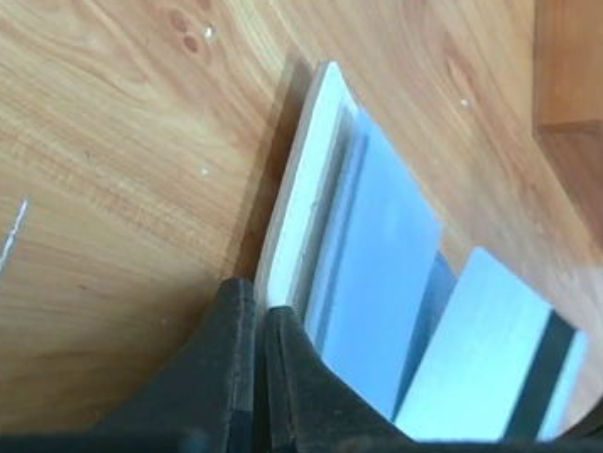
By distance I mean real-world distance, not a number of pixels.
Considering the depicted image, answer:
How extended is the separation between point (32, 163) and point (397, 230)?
111 millimetres

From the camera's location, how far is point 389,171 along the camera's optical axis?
0.194m

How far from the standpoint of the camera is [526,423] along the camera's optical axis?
251 millimetres

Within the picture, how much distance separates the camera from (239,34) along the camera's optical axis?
6.25 inches

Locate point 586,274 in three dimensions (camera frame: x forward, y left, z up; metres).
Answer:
(0.579, -0.222, -0.038)

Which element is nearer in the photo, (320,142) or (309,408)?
(309,408)

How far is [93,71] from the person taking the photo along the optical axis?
0.120 m

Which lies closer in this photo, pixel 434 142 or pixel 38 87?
pixel 38 87

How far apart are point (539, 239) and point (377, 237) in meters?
0.267

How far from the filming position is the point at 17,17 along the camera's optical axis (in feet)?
0.351

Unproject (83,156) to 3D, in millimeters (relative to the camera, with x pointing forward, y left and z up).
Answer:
(118, 36, 11)

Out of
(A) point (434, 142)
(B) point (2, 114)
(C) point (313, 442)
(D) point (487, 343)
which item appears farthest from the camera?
(A) point (434, 142)

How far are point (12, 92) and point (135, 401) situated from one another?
0.049 metres

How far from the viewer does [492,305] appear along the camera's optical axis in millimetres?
241

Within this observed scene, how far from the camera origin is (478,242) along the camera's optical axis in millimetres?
315

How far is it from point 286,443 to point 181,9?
0.306 feet

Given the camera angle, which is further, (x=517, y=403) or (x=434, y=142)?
(x=434, y=142)

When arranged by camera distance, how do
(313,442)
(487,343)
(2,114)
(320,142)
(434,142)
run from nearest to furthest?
(313,442), (2,114), (320,142), (487,343), (434,142)

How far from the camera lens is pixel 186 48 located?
14.2 cm

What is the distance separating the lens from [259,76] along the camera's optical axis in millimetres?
166

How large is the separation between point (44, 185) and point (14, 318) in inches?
0.82

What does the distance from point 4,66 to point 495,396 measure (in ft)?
0.612

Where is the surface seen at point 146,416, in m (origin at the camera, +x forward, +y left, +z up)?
(0.086, 0.019, -0.023)
